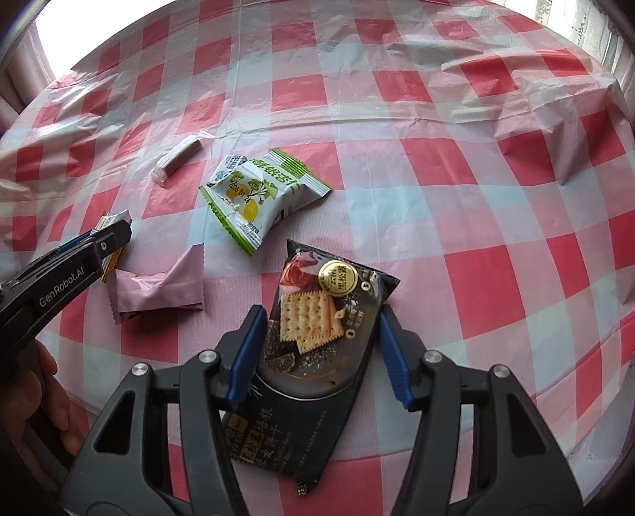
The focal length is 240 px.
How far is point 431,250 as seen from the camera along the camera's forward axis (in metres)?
0.143

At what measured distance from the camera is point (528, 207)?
0.156m

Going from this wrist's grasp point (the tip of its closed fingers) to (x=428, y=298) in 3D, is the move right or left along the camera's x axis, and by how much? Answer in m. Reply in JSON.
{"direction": "right", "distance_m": 0.061}

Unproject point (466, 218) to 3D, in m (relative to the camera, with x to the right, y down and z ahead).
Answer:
(0.104, -0.020, 0.153)

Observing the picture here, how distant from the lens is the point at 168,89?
0.236 m

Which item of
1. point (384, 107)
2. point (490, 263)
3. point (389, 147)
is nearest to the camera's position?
point (490, 263)

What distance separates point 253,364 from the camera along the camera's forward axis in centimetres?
8.5

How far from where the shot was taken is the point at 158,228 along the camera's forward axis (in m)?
0.161

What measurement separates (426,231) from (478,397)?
0.111 metres

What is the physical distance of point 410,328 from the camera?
4.84 inches

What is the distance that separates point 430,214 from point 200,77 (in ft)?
1.045

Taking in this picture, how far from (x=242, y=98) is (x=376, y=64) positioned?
160 mm

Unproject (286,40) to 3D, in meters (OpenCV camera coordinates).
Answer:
(-0.046, -0.266, 0.228)

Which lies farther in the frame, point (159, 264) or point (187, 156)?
point (187, 156)

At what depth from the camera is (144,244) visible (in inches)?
6.11

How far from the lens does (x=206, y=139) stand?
20.3cm

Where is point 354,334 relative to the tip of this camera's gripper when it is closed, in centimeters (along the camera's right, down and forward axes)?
(1.4, 0.3, -2.4)

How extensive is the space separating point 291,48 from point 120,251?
11.54 inches

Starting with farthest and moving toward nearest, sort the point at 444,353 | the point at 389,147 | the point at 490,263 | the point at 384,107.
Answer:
the point at 384,107
the point at 389,147
the point at 490,263
the point at 444,353

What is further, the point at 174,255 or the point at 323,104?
the point at 323,104

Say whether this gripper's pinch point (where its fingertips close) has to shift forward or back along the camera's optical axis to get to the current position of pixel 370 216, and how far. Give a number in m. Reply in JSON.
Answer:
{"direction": "forward", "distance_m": 0.027}

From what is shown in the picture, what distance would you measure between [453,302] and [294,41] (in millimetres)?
331

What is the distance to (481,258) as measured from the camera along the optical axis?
13.9 cm

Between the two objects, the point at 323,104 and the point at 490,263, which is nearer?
the point at 490,263

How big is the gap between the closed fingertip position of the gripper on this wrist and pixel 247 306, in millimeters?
44

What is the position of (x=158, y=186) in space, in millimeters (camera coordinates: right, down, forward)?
(-149, -55, 182)

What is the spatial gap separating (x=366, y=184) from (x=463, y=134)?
0.422 ft
